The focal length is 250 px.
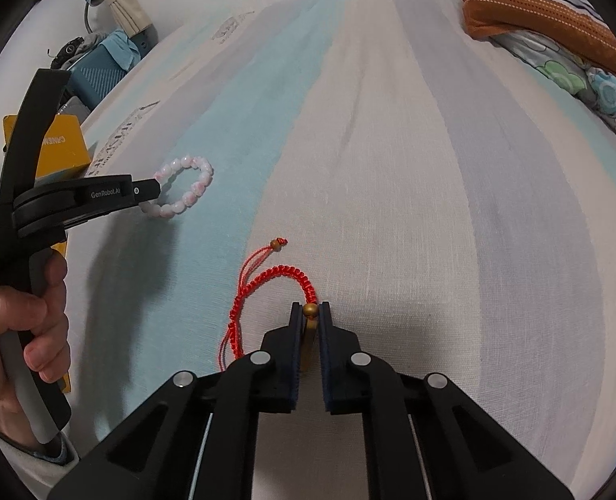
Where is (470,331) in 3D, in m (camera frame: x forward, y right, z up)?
(0.116, 0.095, -0.048)

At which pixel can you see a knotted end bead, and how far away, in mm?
[277, 243], 157 mm

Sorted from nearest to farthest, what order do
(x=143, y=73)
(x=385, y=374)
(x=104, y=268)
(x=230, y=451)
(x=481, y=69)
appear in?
(x=230, y=451) < (x=385, y=374) < (x=104, y=268) < (x=481, y=69) < (x=143, y=73)

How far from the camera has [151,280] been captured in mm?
171

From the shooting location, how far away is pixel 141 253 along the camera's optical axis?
0.606ft

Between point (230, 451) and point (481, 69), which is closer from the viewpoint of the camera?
point (230, 451)

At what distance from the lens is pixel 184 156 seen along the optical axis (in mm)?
236

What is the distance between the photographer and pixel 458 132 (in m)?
0.186

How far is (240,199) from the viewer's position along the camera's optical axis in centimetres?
18.6

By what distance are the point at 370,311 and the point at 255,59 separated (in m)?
0.463

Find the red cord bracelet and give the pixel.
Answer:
(284,272)

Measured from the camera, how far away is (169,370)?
13.8cm

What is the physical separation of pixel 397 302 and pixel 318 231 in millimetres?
67

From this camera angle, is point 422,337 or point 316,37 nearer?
point 422,337

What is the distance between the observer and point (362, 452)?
10.0 cm

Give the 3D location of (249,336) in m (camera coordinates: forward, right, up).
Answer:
(0.137, -0.034, -0.051)

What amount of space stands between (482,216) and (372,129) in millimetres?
123

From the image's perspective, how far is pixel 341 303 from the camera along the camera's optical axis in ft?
0.451

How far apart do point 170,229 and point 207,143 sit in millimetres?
110
